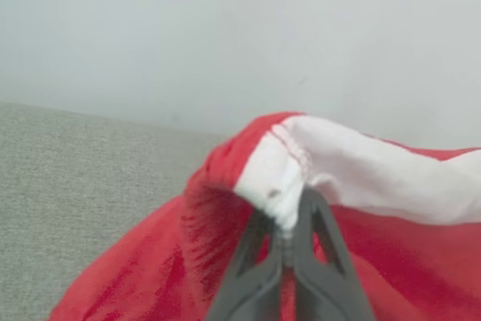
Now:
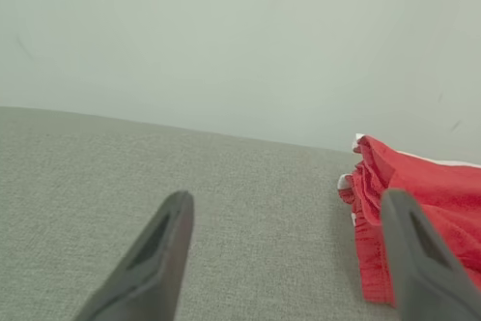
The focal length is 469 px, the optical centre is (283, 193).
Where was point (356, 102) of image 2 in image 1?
[171, 44]
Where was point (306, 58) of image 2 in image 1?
out of view
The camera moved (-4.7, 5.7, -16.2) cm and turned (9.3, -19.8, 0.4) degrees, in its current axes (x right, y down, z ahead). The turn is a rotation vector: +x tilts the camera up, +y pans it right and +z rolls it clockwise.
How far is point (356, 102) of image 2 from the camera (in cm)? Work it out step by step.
Same point in image 1: (171, 44)
Lens distortion: small
Corrected for the turn = (171, 44) rotated by (-9.3, 19.8, -0.4) degrees = (336, 127)
Parallax in y = 127 − 102 = 25 px
Pixels from centre = 127 − 193 = -66 px
Depth = (focal length × move down − pixels from centre × move ahead) ÷ parallax = (469 × 5.7 − (-66) × (-16.2)) ÷ 25 = (2673.3 − 1069.2) ÷ 25 = 1604.1 ÷ 25 = 64.2 cm
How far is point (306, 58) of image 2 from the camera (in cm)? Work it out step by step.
Same point in image 1: out of view, so can't triangulate
Estimated depth ≈ 61.2 cm
